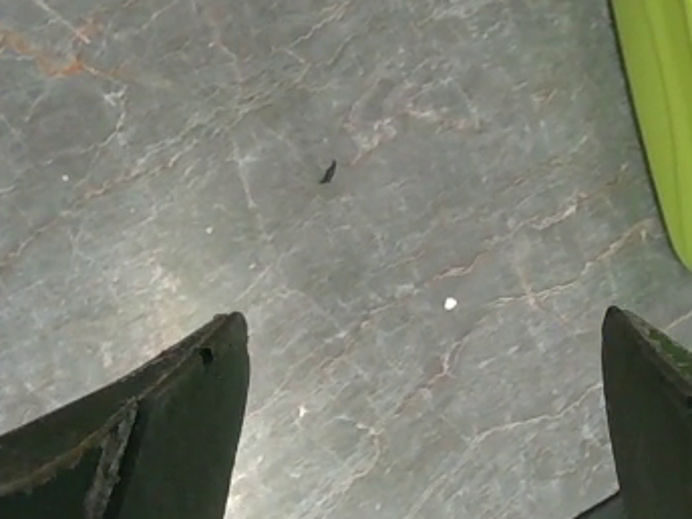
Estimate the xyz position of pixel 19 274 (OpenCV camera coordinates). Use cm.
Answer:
(-12.7, 0.6, 32.5)

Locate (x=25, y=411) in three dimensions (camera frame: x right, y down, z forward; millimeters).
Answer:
(-125, 59, 326)

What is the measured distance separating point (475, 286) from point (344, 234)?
0.085 meters

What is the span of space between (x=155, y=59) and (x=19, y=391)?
0.147 meters

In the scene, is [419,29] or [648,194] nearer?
[419,29]

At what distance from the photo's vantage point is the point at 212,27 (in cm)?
35.9

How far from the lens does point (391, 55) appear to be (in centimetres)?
40.2

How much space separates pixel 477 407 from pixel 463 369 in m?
0.024

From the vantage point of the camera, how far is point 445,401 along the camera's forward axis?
0.420 metres

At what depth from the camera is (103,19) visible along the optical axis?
338mm

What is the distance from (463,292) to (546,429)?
0.100 m

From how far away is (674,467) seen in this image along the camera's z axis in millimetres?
101

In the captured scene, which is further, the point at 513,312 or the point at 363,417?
the point at 513,312

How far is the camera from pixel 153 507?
0.102 m

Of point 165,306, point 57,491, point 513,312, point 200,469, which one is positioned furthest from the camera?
point 513,312

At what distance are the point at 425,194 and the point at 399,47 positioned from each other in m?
0.077

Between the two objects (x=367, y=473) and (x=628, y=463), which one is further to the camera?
(x=367, y=473)

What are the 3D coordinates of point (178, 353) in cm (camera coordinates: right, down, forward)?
(-2.6, 1.4, 12.6)

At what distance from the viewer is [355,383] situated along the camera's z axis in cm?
39.4

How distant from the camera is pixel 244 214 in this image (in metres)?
0.367

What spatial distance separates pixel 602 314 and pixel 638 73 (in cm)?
15.0

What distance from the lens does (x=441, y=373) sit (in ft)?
1.371

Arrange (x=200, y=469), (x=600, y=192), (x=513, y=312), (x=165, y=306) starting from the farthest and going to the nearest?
(x=600, y=192) > (x=513, y=312) > (x=165, y=306) > (x=200, y=469)
